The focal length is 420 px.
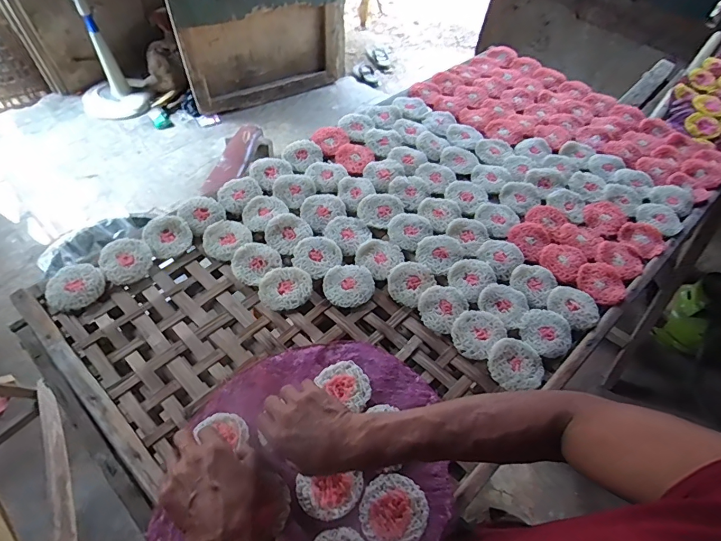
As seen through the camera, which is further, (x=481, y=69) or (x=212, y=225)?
(x=481, y=69)

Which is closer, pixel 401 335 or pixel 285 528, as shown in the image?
pixel 285 528

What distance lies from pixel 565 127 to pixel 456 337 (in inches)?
22.58

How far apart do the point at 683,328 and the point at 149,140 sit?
238.8 cm

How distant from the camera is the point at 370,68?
8.174ft

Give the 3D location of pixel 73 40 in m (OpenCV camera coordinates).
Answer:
(-1.377, -1.099, 2.045)

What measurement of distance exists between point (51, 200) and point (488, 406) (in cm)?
210.9

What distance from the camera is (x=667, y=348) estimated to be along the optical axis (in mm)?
1490

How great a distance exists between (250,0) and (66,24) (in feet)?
2.895

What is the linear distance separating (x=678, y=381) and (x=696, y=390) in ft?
0.181

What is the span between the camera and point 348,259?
686 millimetres

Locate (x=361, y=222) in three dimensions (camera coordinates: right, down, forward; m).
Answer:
(0.002, -0.082, 0.725)

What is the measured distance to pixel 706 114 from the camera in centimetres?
98.5

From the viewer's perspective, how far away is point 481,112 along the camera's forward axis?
3.030 feet

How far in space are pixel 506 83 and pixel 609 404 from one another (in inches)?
32.50

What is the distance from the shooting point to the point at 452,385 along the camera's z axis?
0.579 meters

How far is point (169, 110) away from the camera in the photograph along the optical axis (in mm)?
2184

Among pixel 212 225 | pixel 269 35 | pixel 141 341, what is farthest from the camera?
pixel 269 35

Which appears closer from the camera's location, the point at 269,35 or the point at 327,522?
the point at 327,522

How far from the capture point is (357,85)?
95.88 inches

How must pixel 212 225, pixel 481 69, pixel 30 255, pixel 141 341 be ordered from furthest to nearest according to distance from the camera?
pixel 30 255 > pixel 481 69 > pixel 212 225 > pixel 141 341

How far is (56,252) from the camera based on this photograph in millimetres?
1459

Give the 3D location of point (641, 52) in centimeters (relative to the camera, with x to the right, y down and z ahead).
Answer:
(91.8, -71.0, 140.9)
